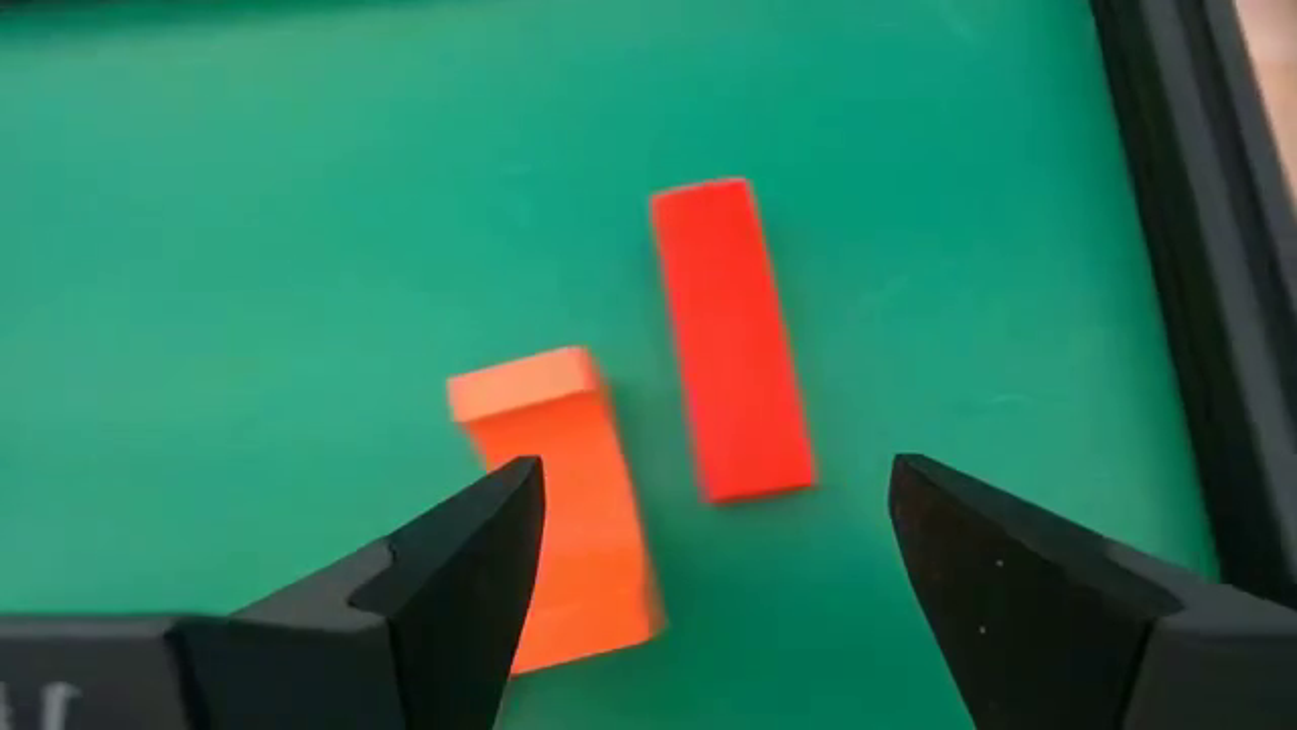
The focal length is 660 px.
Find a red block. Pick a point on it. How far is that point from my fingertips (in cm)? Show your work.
Where the fingertips would meet: at (715, 481), depth ≈ 10.9 cm
Red block: at (754, 455), depth ≈ 14.8 cm
Ahead = object depth - fingertip depth = 14.8 - 10.9 = 3.9 cm
Right of the fingertips ≈ 1.3 cm
Down from the fingertips ≈ 0.1 cm
Straight-line distance = √(ahead² + right² + down²) = √(3.9² + 1.3² + 0.1²) = 4.1 cm
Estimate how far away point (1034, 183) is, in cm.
16.2
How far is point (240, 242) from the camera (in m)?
0.182
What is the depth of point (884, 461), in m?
0.150
